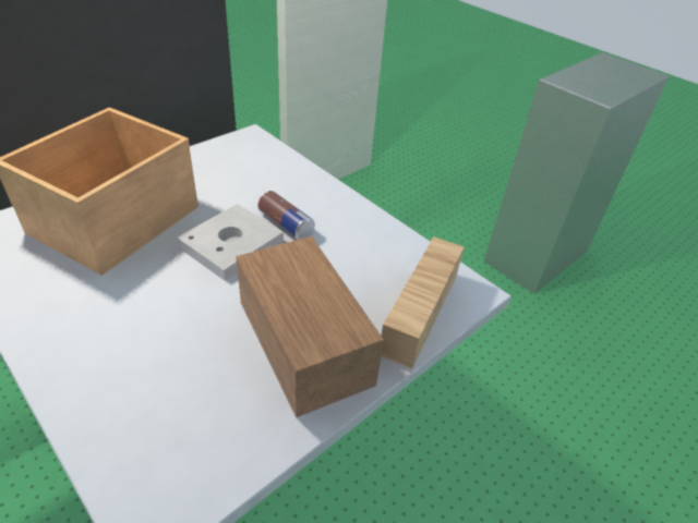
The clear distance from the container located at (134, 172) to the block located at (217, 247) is 61 mm.
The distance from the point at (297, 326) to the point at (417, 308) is 210 mm.
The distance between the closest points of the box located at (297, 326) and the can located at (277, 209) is 113 mm.
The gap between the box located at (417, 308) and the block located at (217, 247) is 286 mm.
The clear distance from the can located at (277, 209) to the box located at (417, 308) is 241 mm.
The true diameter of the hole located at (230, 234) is 49 mm.
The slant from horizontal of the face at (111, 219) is 90°.
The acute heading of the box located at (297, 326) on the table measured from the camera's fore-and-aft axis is 30°.
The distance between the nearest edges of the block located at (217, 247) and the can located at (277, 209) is 14 mm.
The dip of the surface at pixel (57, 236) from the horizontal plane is 90°.
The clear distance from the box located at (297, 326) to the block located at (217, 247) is 67 mm.
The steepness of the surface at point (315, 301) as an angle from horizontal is 0°.
